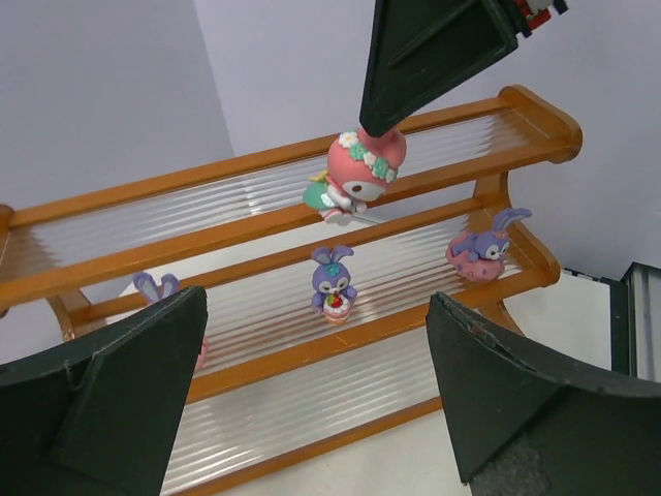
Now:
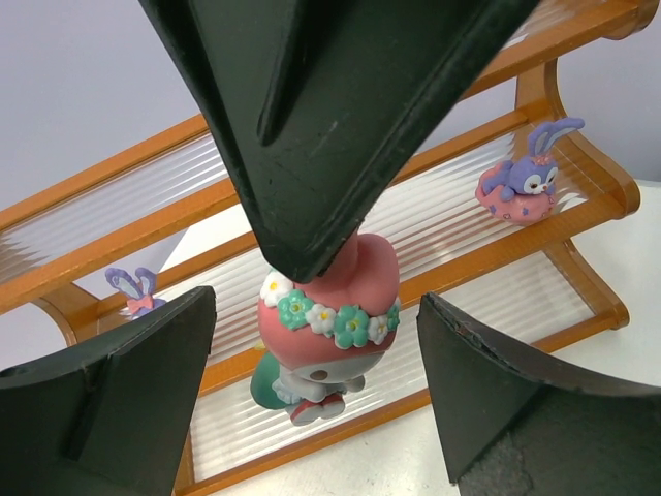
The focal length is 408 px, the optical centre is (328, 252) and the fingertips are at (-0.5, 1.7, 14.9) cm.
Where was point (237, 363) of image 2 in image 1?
[224, 376]
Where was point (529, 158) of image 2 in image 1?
[491, 232]
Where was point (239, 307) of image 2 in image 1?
[234, 325]
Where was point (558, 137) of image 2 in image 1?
[512, 221]
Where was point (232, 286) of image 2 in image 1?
[232, 306]
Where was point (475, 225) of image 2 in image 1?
[440, 280]
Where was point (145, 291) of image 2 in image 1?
[164, 296]
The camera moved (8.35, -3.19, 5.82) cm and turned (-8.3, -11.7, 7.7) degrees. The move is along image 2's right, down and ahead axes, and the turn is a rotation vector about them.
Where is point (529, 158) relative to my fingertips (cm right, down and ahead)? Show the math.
Same point in image 1: (491, 232)
Lens distortion: small
With the camera's turn undone = (491, 232) rotated by (8.3, 11.7, -7.7) degrees = (594, 135)
Shift in x = 594 - 529 = 65 px
Pixels from centre = 594 - 328 = 266 px
Depth = (focal length · move right - pixels from centre · move ahead) / shift = (408 · 8.35 - 266 · 5.82) / 65 = (3406.8 - 1548.12) / 65 = 1858.68 / 65 = 28.6 cm
Right of the camera ≈ 14.3 cm
Down from the camera ≈ -6.7 cm
From the fingertips = (right, down, depth) - fingertips = (14.3, -6.7, 28.6) - (-0.5, 1.7, 14.9) = (14.8, -8.4, 13.7) cm
Would closing now pinch that exact spot? no
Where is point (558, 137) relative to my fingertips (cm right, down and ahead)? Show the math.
Same point in image 1: (512, 221)
Lens distortion: small
With the camera's turn undone = (512, 221) rotated by (8.3, 11.7, -7.7) degrees = (620, 118)
Shift in x = 620 - 558 = 62 px
Pixels from centre = 620 - 328 = 292 px
Depth = (focal length · move right - pixels from centre · move ahead) / shift = (408 · 8.35 - 292 · 5.82) / 62 = (3406.8 - 1699.44) / 62 = 1707.36 / 62 = 27.5 cm
Right of the camera ≈ 15.7 cm
Down from the camera ≈ -7.9 cm
From the fingertips = (right, down, depth) - fingertips = (15.7, -7.9, 27.5) - (-0.5, 1.7, 14.9) = (16.2, -9.6, 12.6) cm
Would closing now pinch that exact spot? no
